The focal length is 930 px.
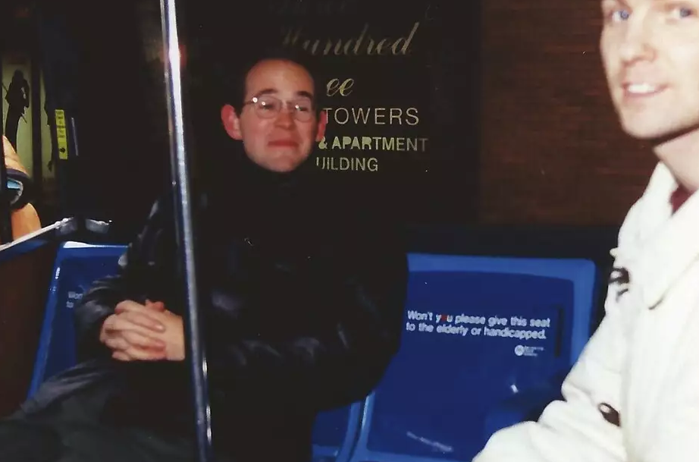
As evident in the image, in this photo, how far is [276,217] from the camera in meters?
2.67

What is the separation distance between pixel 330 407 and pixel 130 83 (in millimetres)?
2131

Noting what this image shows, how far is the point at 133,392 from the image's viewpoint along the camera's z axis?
2487 mm

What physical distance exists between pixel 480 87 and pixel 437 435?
5466 millimetres

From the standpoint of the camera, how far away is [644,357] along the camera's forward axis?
4.50 feet

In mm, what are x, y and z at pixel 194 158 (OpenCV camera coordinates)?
(-320, -150, 1951)

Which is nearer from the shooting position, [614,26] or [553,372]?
[614,26]

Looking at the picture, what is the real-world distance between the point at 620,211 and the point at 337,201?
5422 mm

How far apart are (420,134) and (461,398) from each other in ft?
16.9

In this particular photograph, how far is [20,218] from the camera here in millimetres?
5437

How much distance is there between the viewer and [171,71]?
1.96m

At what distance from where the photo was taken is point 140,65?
4.50 m

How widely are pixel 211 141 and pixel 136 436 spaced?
1.22 metres

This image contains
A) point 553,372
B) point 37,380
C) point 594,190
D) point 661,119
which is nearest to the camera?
point 661,119

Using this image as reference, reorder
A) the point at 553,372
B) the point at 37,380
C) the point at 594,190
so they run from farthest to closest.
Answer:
the point at 594,190, the point at 37,380, the point at 553,372

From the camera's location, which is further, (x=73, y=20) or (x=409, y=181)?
(x=409, y=181)

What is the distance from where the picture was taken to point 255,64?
2713mm

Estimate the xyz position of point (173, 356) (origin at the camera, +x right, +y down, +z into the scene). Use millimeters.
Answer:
(-459, 331, 2454)

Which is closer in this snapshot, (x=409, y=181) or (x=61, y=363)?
(x=61, y=363)

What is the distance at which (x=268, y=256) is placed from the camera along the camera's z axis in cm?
264

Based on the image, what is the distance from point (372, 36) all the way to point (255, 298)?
5328mm

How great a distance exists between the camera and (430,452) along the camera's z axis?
2.76 meters

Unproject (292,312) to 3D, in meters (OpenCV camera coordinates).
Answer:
(-0.16, 0.23, 2.58)
